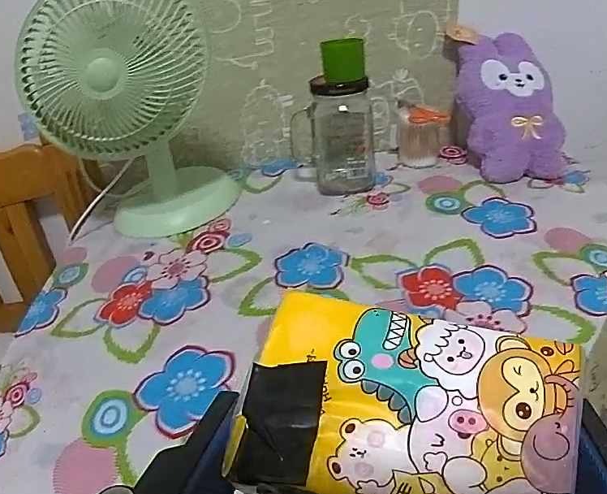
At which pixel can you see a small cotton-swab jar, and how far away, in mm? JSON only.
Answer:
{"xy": [424, 136], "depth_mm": 638}

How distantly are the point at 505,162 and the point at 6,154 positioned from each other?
732 mm

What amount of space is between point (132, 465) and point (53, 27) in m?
0.401

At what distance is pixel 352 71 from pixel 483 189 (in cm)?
21.6

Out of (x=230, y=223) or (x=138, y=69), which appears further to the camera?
(x=230, y=223)

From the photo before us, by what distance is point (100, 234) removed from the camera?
0.619m

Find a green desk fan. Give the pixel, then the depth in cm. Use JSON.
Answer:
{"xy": [116, 84], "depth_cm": 45.1}

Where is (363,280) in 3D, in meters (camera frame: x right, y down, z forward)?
(0.054, 0.031, 0.454)

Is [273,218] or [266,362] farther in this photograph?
[273,218]

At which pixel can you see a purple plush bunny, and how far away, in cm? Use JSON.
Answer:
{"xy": [513, 114], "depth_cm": 57.6}

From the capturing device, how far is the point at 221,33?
0.645 meters

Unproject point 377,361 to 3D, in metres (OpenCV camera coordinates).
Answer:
(0.016, 0.025, 0.105)

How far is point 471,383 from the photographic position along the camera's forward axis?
3.86 inches

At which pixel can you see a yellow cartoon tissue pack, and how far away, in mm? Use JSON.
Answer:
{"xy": [419, 422], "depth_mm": 95}

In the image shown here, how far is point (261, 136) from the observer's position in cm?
72.1

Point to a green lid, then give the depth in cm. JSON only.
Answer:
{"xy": [343, 61], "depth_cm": 54.1}

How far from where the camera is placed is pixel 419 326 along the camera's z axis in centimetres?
11.0

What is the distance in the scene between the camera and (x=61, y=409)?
0.361 meters

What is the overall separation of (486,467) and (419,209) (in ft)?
1.610

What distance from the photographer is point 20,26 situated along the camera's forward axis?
610 mm

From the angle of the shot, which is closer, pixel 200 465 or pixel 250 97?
pixel 200 465

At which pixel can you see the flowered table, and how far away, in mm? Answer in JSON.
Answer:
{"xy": [313, 270], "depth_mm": 480}

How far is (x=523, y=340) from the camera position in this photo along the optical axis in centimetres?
10.3
